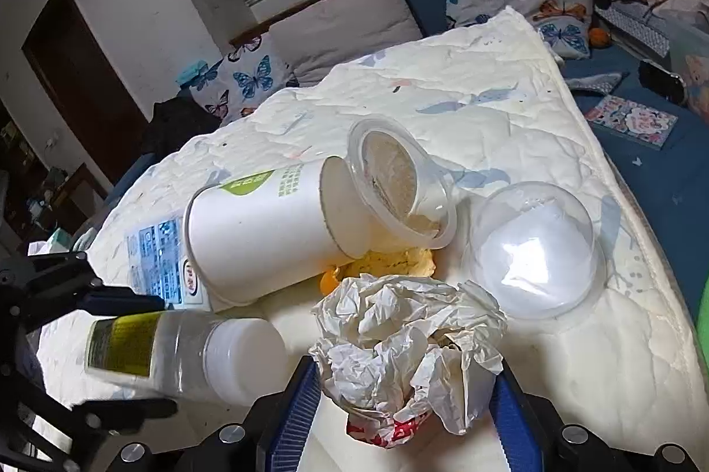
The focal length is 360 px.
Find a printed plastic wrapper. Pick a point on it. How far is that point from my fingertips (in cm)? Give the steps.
Where the fingertips would meet: at (406, 371), depth ~ 12.9 cm
Printed plastic wrapper: at (407, 348), depth ~ 10.0 cm
Ahead = object depth - fingertip depth = 10.0 - 12.9 = -2.9 cm
Right of the fingertips ~ 0.0 cm
Down from the fingertips ~ -1.5 cm
Total distance = sqrt(ahead**2 + right**2 + down**2) = sqrt((-2.9)**2 + 0.0**2 + (-1.5)**2) = 3.3 cm
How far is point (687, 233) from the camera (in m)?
0.456
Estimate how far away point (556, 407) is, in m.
0.119
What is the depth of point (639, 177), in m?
0.560
